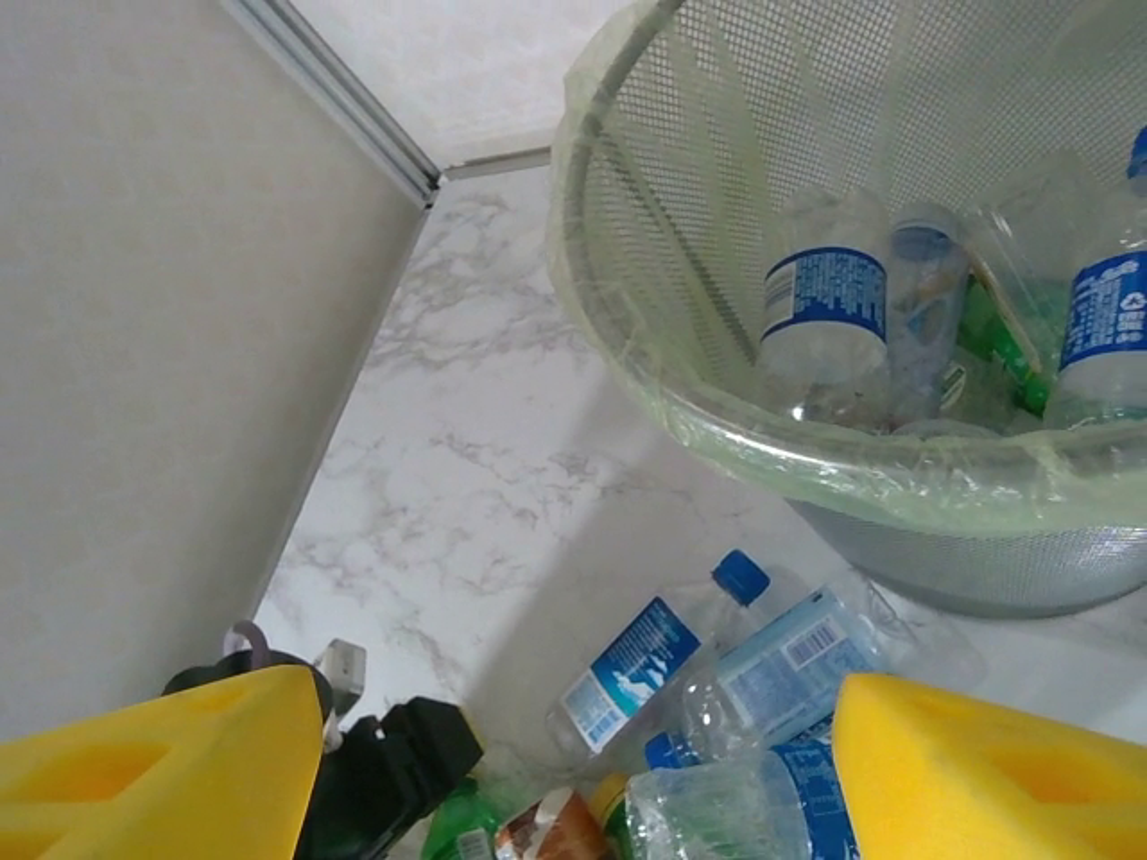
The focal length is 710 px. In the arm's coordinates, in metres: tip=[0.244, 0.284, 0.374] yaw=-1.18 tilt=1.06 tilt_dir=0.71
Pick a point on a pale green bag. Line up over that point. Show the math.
Pale green bag: pixel (601, 287)
Going straight down, the gripper lands at: (920, 820)
Gap right in the image ≈ -0.032 m
Gap up in the image ≈ 0.146 m
Image right, in the arm's axes = (cos(yaw), sin(yaw)) = (cos(-1.18), sin(-1.18)) = (0.381, -0.925)
Image up, in the arm's axes = (-sin(yaw), cos(yaw)) = (0.925, 0.381)
Move = gap right · image right + gap up · image up = -0.032 · (0.381, -0.925) + 0.146 · (0.925, 0.381) = (0.123, 0.085) m
Goal = tip + move = (0.244, 0.284) + (0.123, 0.085) = (0.367, 0.369) m
Distance to move = √(0.123² + 0.085²) = 0.150 m
Lined up before moving (within 0.02 m)? 0.150 ≥ 0.02, so no
